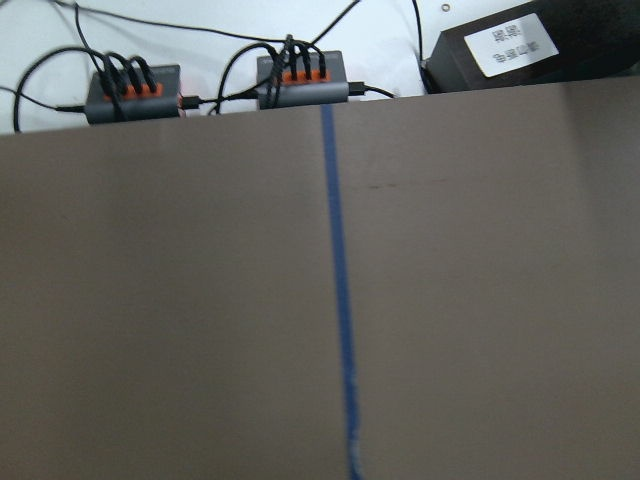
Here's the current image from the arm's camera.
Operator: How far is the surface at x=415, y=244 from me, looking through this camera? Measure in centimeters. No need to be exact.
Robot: 37 cm
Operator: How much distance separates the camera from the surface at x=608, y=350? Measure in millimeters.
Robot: 358 mm
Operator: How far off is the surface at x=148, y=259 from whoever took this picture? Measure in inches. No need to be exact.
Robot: 14 in
